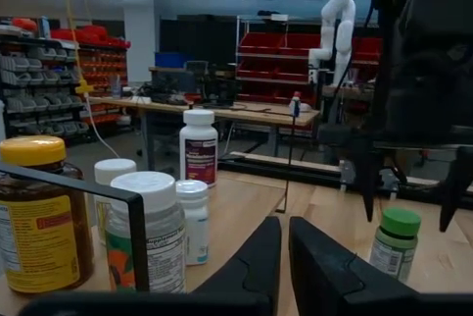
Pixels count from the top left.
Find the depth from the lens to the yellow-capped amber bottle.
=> ~25.9 cm
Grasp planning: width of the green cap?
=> ~4.3 cm
